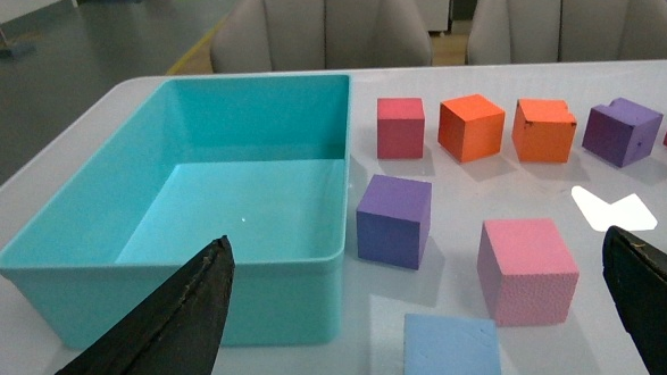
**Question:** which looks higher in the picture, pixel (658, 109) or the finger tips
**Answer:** Pixel (658, 109)

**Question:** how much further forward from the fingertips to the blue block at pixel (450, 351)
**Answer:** About 0.100 m

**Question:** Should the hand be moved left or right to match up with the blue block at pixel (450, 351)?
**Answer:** Right

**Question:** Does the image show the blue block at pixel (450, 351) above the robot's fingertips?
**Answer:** No

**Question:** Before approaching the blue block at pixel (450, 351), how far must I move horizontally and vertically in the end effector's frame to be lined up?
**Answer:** Right 0.046 m and down 0.190 m

